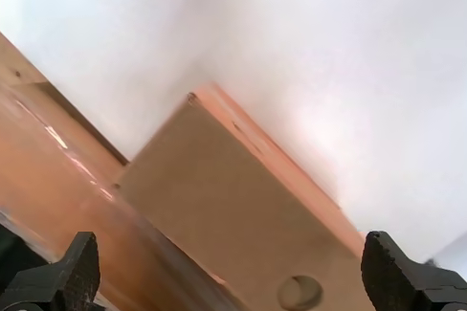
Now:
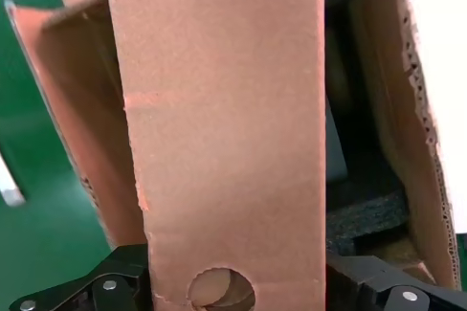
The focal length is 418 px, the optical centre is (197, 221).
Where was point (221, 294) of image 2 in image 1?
moved
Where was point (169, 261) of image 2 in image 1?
moved
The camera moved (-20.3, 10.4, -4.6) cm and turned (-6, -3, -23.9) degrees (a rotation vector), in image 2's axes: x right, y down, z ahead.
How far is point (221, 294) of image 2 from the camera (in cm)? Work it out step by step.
In image 1: it moved, so can't triangulate
Depth by eye ≈ 13.5 cm
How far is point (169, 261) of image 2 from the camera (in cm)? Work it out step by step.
In image 1: it moved, so can't triangulate
Depth by eye ≈ 12.9 cm
